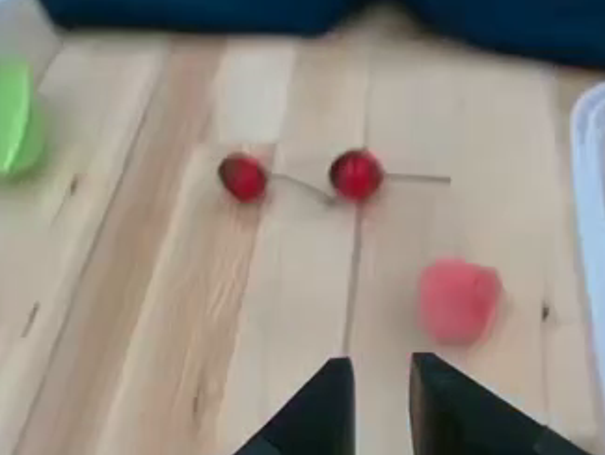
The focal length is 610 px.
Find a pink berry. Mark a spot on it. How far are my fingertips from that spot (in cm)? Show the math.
Where the fingertips would meet: pixel (378, 382), depth ≈ 11.0 cm
Pink berry: pixel (460, 299), depth ≈ 22.1 cm
Ahead = object depth − fingertip depth = 22.1 − 11.0 = 11.1 cm
Right of the fingertips ≈ 4.0 cm
Down from the fingertips ≈ -1.1 cm
Distance = √(ahead² + right² + down²) = √(11.1² + 4.0² + (-1.1)²) = 11.8 cm
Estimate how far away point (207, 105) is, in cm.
33.2
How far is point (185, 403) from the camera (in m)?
0.23
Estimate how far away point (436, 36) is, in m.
0.34
